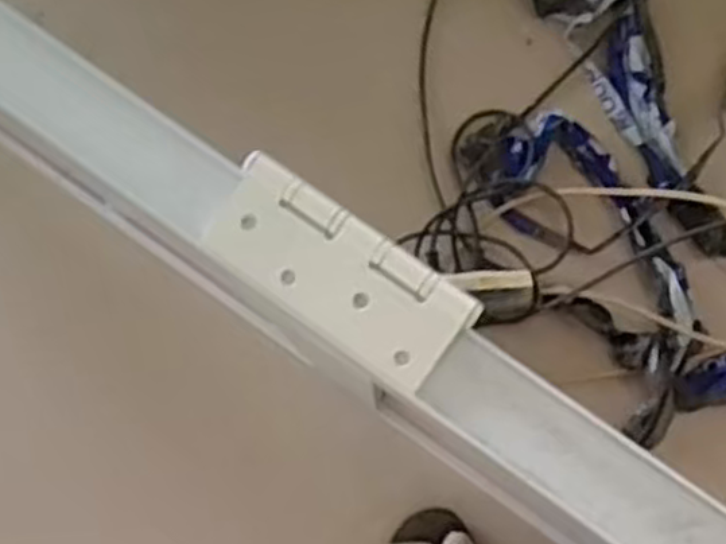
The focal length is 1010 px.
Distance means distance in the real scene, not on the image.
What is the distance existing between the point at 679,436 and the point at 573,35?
48.9 centimetres

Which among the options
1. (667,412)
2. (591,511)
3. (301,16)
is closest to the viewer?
(591,511)

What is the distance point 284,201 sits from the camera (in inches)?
15.19

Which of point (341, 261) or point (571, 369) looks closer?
point (341, 261)

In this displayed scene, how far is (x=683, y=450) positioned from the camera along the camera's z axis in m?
1.127

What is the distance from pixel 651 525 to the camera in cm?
37.2

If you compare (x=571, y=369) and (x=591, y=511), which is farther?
(x=571, y=369)

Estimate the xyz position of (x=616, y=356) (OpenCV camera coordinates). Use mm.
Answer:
(289, 96, 1154)

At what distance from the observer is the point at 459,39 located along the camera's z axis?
48.21 inches

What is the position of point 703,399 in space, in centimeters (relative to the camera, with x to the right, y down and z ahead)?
(38.3, 14.3, 113.9)

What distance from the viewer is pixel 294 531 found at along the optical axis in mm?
1423

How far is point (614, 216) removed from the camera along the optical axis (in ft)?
3.843

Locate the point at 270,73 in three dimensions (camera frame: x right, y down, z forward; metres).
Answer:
(-0.154, -0.328, 1.659)

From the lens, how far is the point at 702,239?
1.185 m

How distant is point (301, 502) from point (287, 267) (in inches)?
43.30

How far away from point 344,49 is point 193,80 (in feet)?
0.907

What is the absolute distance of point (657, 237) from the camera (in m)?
1.171

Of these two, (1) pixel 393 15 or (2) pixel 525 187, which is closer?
(2) pixel 525 187

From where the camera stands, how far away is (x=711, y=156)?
119.5 centimetres

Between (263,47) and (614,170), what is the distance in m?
0.689

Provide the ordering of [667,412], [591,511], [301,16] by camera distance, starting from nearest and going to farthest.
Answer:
1. [591,511]
2. [667,412]
3. [301,16]

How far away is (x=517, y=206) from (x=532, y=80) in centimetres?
15.9

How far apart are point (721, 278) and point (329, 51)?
0.795 metres
